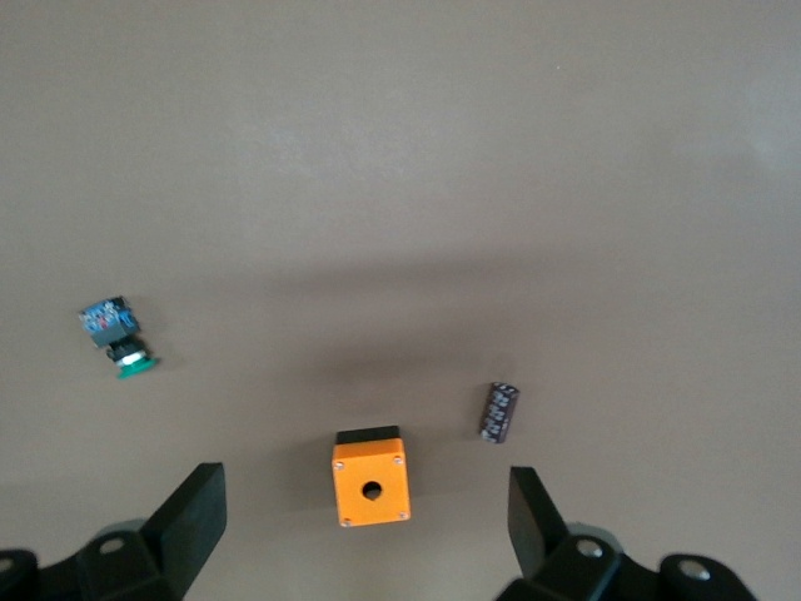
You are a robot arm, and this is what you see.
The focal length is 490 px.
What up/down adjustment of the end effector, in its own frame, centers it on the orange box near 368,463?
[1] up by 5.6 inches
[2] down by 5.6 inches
2
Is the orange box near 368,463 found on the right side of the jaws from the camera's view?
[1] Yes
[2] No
2
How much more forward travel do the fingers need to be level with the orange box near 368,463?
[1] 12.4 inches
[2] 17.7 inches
1
